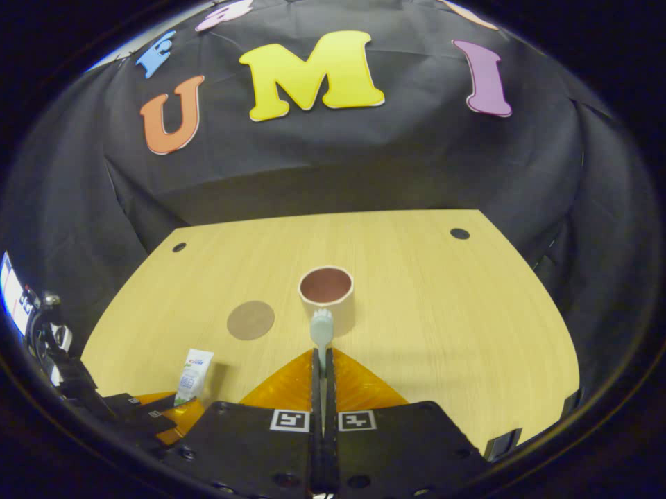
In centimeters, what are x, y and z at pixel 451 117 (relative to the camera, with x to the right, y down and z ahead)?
(31.5, -39.8, 42.5)

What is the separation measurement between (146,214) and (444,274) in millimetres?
1070

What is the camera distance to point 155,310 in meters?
0.366

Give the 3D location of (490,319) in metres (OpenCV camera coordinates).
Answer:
(0.260, 0.128, 0.278)

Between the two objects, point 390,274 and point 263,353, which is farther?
point 390,274

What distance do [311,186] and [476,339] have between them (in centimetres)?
57.2

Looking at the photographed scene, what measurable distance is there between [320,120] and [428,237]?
1.431 ft

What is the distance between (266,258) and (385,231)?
0.974 ft

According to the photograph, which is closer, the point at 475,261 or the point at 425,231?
the point at 475,261

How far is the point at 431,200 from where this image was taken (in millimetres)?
600

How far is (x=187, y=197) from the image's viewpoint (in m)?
0.638

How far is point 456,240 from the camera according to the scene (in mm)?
476

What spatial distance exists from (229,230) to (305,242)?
0.287 m

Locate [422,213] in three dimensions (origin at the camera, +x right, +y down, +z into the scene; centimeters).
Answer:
(26.3, -12.3, 61.1)

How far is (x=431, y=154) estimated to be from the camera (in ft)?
1.668

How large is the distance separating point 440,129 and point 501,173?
24.7 centimetres

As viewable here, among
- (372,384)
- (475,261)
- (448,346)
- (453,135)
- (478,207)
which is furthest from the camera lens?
(478,207)

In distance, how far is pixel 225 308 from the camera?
0.359 m

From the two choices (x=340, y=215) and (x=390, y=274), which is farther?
(x=340, y=215)

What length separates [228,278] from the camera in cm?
43.4

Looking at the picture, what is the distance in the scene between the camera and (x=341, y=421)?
60mm

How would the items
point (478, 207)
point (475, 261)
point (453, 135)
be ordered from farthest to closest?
point (478, 207)
point (453, 135)
point (475, 261)

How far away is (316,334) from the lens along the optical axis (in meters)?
0.136
